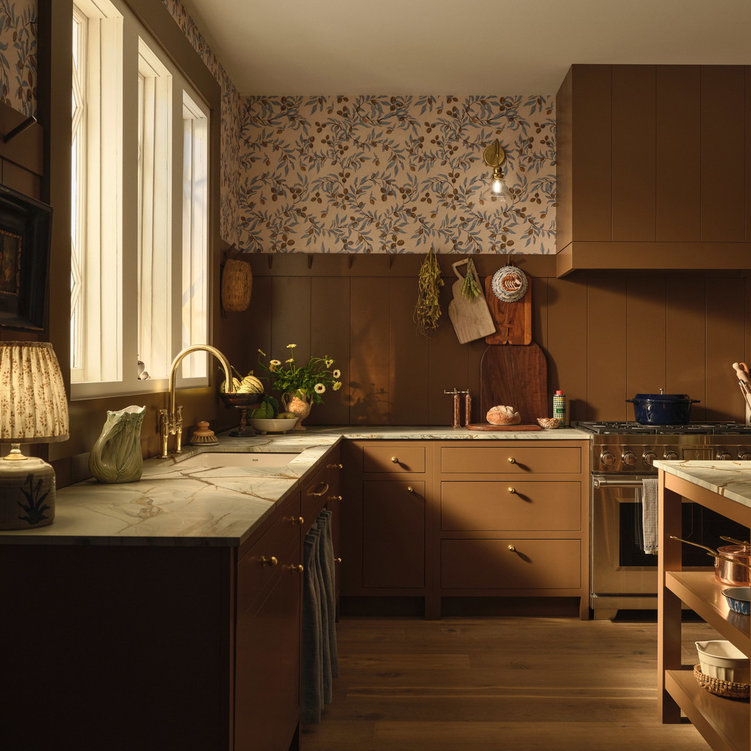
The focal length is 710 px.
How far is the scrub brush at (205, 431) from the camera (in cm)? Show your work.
Edge pixels: (189, 441), (218, 441)
Actual size across the view: about 11.9 cm
Apparent size = 218 - 189 = 29 px
Distance = focal length * actual size / apparent size = 710 * 11.9 / 29 = 291.3 cm
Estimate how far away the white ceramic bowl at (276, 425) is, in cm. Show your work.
Edge pixels: (250, 422), (297, 420)
Actual size across the view: about 22.1 cm
Apparent size = sqrt((297 - 250)^2 + (422 - 420)^2) = 47 px
Distance = focal length * actual size / apparent size = 710 * 22.1 / 47 = 333.9 cm
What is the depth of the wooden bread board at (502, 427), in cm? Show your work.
Edge pixels: (465, 427), (540, 427)
Actual size across the view: about 38.1 cm
Apparent size = 540 - 465 = 75 px
Distance = focal length * actual size / apparent size = 710 * 38.1 / 75 = 360.7 cm
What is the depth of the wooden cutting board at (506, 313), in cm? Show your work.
Edge pixels: (491, 276), (491, 344)
Actual size across the view: about 37.4 cm
Apparent size = 344 - 276 = 68 px
Distance = focal length * actual size / apparent size = 710 * 37.4 / 68 = 390.5 cm
